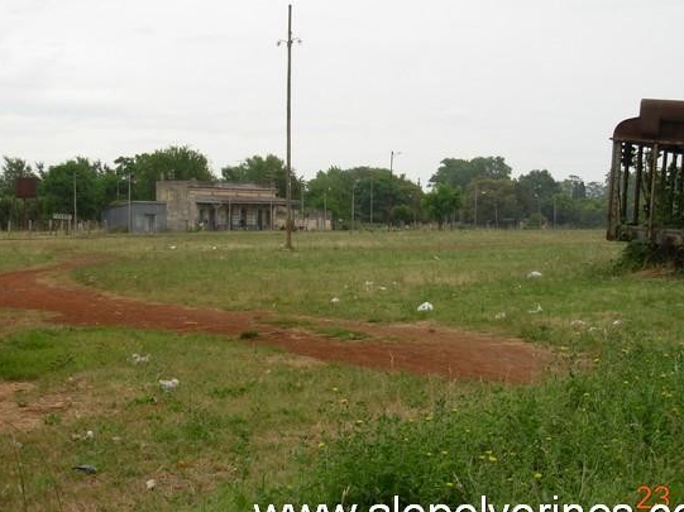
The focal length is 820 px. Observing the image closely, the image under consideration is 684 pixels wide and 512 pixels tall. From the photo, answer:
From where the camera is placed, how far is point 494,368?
29.2 feet

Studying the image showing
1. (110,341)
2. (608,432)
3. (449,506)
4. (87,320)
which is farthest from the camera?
(87,320)

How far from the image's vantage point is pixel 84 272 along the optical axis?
75.4 ft

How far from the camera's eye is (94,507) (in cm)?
516

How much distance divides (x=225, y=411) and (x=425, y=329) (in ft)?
17.3

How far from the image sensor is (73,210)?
77889 millimetres

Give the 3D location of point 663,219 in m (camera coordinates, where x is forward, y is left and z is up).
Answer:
(19.15, -7.64, 0.87)

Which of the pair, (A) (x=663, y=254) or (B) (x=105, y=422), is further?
(A) (x=663, y=254)

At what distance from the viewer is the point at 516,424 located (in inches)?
213

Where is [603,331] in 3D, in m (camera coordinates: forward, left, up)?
(10.68, -3.45, -1.00)

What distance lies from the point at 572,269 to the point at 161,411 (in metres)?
15.7

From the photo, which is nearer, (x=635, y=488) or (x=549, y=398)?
(x=635, y=488)

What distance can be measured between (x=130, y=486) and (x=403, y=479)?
2.18 metres

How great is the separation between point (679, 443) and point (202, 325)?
29.8 ft

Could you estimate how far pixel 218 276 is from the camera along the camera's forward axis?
2107 centimetres

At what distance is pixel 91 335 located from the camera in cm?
1185

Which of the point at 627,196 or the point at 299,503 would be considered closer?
the point at 299,503

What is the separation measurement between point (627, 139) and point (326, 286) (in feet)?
26.3

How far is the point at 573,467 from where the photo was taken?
4768 millimetres

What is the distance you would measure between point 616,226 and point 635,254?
0.81 meters

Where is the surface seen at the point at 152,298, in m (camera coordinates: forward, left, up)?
(16.92, 3.84, -0.87)

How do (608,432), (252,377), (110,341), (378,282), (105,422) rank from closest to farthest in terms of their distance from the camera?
1. (608,432)
2. (105,422)
3. (252,377)
4. (110,341)
5. (378,282)

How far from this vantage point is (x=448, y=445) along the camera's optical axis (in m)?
4.90
